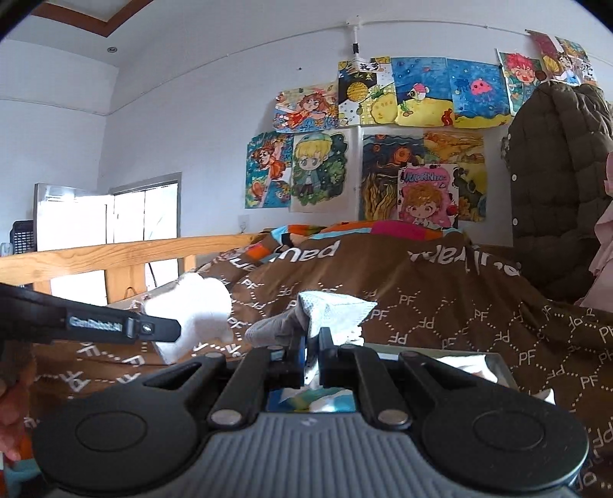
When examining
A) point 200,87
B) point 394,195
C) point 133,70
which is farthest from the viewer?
point 133,70

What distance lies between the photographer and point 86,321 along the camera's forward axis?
10.4 cm

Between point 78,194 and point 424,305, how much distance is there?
7.808 ft

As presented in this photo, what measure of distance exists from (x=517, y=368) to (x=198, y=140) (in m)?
1.723

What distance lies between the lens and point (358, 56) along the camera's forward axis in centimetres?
105.5

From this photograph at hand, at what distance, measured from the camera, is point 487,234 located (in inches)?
38.26

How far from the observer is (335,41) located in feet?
3.555

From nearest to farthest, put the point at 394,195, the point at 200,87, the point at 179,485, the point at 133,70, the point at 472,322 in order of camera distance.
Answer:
the point at 179,485 → the point at 472,322 → the point at 394,195 → the point at 200,87 → the point at 133,70

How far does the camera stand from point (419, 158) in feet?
3.404

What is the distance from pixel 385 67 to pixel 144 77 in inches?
73.70

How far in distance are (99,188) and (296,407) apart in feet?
8.457

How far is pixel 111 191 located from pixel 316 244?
2015 mm

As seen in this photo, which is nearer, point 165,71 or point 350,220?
point 350,220

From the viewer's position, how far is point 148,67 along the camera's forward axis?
5.227 ft

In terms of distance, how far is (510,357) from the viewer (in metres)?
0.386

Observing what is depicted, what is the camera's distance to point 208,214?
57.40 inches

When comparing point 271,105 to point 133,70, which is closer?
point 271,105

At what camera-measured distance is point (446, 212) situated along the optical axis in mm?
1021

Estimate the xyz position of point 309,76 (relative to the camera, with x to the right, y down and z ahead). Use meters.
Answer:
(-0.003, -0.919, 1.159)

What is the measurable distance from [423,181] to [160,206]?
1.560 meters

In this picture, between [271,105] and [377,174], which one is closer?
[377,174]

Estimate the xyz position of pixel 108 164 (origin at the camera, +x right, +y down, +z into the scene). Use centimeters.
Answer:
(-170.9, -85.9, 184.7)

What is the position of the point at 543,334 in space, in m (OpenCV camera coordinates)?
(0.410, 0.121, 0.363)
